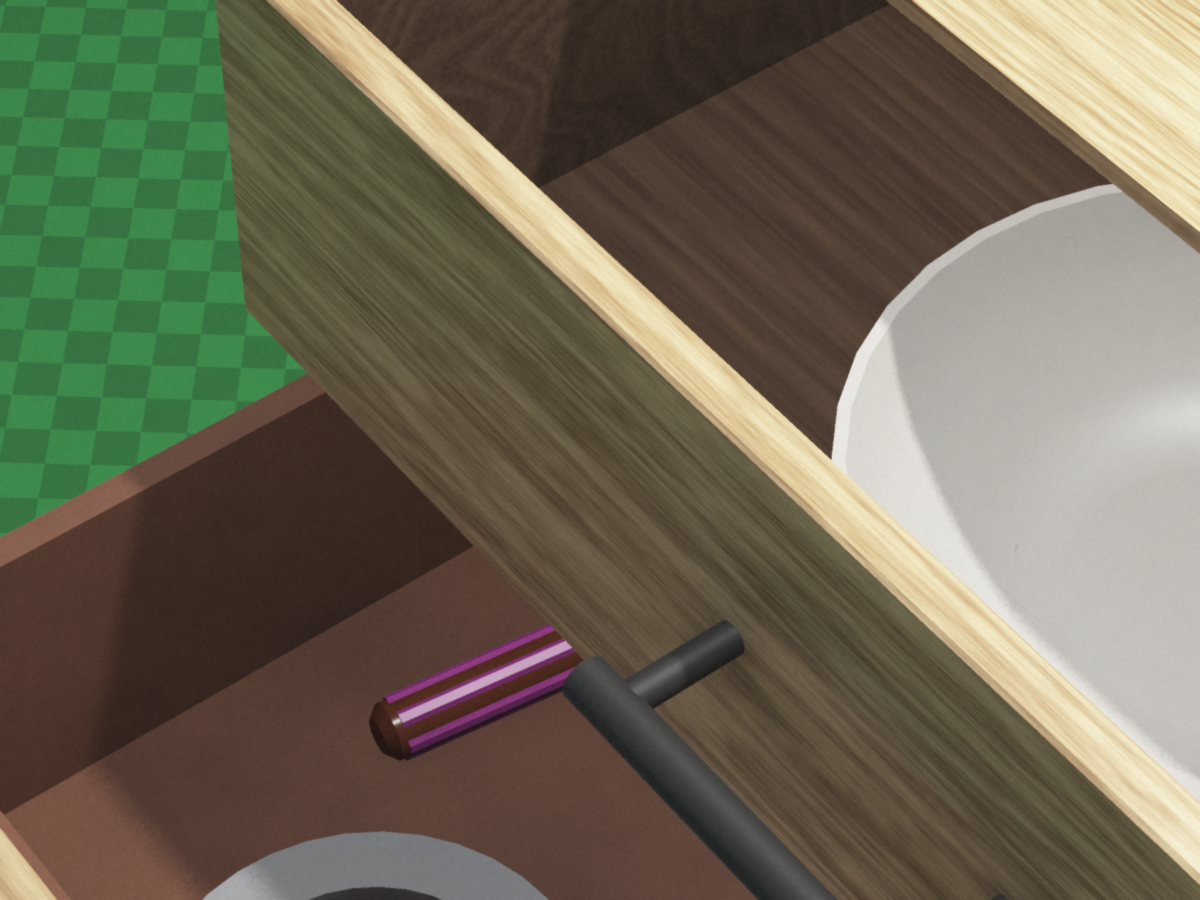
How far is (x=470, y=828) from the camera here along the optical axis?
86.9cm

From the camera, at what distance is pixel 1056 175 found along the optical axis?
0.85m

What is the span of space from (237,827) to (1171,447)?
0.850 ft

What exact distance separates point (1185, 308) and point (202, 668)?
0.27 m

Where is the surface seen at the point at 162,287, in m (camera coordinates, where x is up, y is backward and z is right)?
(0.057, -1.180, -0.153)

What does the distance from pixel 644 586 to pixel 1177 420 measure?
0.16 meters

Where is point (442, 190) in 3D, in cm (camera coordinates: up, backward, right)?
(5.3, -69.6, -3.2)

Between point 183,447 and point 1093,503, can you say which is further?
point 183,447

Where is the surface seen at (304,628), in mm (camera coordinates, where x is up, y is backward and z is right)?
(-48, -904, -79)

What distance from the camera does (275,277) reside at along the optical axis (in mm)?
795

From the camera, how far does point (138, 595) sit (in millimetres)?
848

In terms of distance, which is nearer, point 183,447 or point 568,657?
point 183,447

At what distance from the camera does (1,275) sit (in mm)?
1183

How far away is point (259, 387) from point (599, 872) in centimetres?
33.6

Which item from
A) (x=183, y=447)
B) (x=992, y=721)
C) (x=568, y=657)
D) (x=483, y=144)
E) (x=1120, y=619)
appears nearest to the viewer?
(x=992, y=721)

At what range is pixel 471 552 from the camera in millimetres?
930

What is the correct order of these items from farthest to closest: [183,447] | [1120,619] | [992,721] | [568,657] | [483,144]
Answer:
[568,657] > [183,447] > [1120,619] > [483,144] > [992,721]

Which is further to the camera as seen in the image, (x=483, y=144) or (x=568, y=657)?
(x=568, y=657)

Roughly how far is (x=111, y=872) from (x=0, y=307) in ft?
1.18

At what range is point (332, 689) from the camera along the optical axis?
2.947 ft

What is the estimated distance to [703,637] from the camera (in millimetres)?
678

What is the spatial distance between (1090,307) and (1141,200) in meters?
0.11

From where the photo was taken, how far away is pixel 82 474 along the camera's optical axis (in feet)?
3.68
